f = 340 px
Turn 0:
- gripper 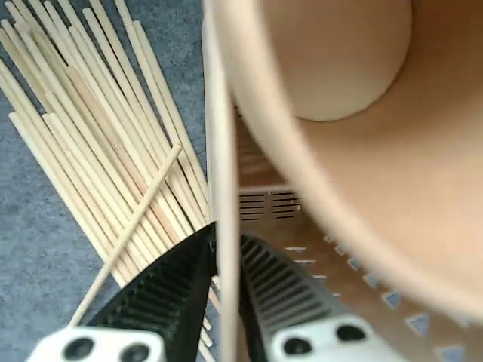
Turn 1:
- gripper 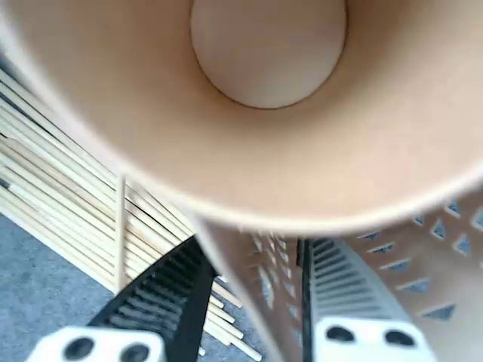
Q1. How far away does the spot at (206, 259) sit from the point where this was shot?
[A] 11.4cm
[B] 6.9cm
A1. [A]

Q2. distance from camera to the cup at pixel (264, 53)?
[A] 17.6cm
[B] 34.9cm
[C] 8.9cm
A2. [A]

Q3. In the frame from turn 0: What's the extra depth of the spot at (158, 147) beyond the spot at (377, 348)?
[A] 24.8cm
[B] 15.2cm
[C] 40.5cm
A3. [B]

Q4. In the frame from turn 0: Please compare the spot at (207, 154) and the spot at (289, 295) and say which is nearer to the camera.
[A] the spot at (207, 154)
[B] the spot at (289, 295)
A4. [B]

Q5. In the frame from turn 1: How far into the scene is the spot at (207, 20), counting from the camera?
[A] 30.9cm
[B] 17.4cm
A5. [B]

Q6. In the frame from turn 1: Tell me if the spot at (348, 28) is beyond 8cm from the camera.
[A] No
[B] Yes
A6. [B]

